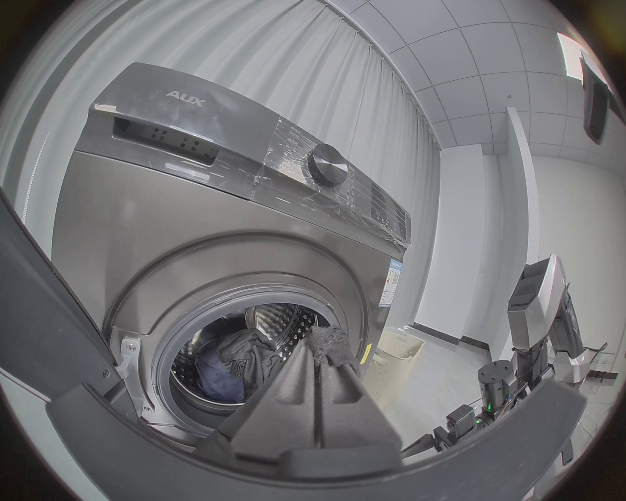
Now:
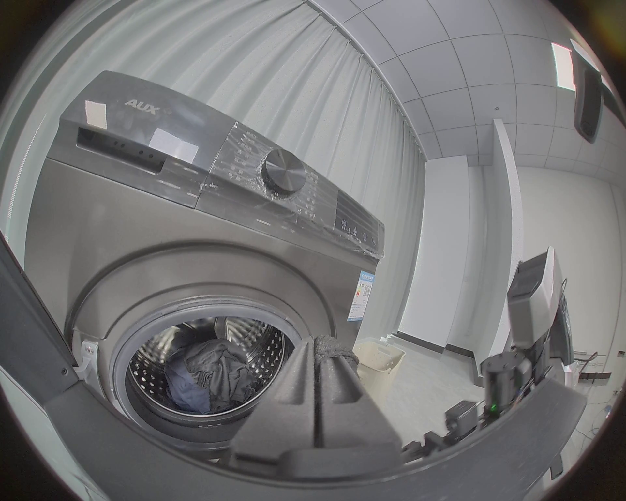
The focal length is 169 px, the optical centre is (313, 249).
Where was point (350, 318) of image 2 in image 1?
[381, 304]
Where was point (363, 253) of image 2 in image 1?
[393, 242]
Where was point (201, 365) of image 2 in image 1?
[234, 354]
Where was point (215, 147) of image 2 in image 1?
[265, 141]
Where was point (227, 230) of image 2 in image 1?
[280, 220]
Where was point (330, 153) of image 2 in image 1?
[347, 144]
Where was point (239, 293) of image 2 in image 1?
[287, 281]
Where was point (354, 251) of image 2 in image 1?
[386, 241]
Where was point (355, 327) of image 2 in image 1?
[384, 313]
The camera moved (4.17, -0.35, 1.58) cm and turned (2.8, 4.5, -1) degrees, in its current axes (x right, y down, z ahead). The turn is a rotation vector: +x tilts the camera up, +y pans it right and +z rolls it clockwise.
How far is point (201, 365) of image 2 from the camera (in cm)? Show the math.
Match in image 1: (234, 354)
Lens distortion: too large to triangulate
Depth by eye: about 30.2 cm
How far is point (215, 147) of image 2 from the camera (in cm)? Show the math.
Match in image 1: (265, 141)
Lens distortion: too large to triangulate
Depth by eye: about 15.0 cm
